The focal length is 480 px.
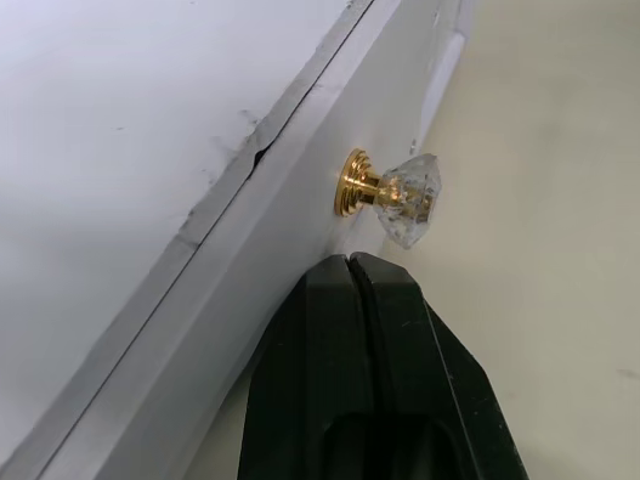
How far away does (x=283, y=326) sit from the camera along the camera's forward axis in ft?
0.249

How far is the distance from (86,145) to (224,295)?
0.030m

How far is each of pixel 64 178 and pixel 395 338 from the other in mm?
52

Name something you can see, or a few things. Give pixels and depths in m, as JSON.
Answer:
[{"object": "knob", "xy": [389, 188], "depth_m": 0.090}]

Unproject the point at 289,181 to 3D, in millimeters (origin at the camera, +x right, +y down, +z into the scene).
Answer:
(-4, -8, 68)

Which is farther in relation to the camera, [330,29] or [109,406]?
[330,29]

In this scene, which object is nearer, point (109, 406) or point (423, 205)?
point (109, 406)

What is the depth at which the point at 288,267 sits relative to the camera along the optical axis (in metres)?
0.080

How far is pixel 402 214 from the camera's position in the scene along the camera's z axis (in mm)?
90

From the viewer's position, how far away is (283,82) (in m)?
0.071

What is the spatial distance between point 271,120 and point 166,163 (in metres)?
0.016

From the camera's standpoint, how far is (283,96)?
70 millimetres

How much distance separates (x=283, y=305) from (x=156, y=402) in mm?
29

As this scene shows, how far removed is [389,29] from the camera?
0.284ft

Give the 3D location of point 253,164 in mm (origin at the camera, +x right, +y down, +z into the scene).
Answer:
(-9, -11, 67)

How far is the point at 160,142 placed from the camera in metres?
0.066

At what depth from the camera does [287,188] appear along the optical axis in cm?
6.8
